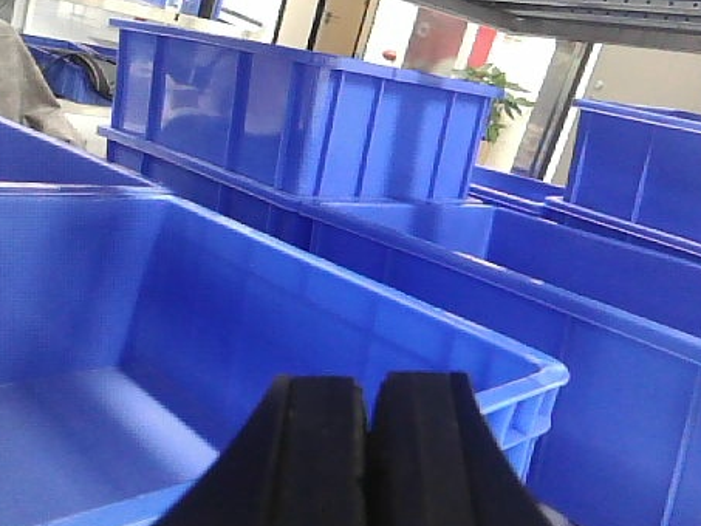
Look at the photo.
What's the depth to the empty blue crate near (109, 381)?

About 63.6 cm from the camera.

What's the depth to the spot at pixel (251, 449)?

About 9.5 cm from the camera.

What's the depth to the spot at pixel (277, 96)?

About 81.2 cm from the camera.

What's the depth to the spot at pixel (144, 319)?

About 65.2 cm from the camera.

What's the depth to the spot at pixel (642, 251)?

About 86.5 cm from the camera.

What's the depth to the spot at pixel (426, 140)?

About 92.3 cm from the camera.

